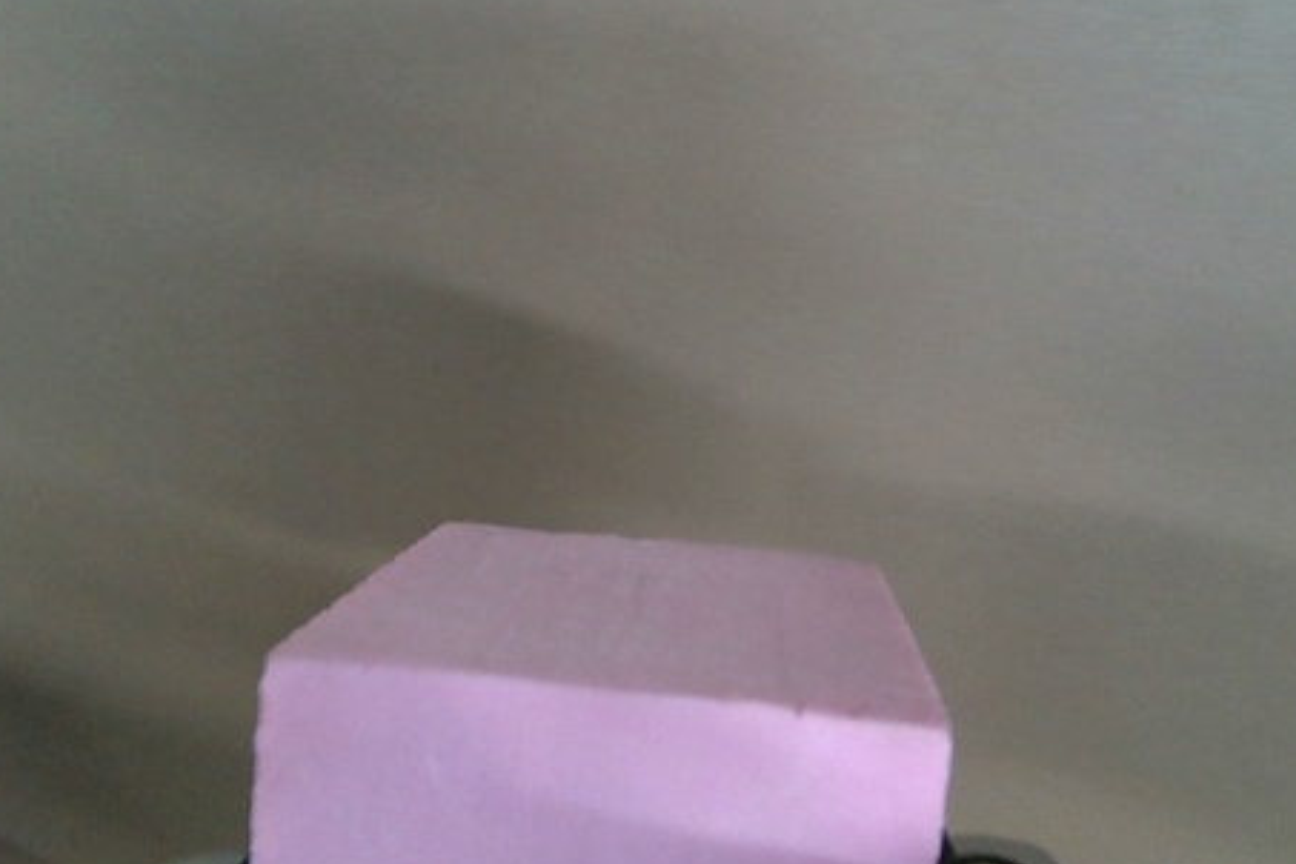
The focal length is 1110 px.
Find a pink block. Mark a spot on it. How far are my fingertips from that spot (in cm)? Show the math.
Where the fingertips would meet: at (626, 762), depth ≈ 16.4 cm
Pink block: at (593, 785), depth ≈ 10.3 cm
Ahead = object depth - fingertip depth = 10.3 - 16.4 = -6.1 cm
Right of the fingertips ≈ 0.1 cm
Down from the fingertips ≈ -2.0 cm
Total distance = √(ahead² + right² + down²) = √((-6.1)² + 0.1² + (-2.0)²) = 6.4 cm
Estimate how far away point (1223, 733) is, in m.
0.273
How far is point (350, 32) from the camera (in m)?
0.240
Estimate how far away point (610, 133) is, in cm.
24.2
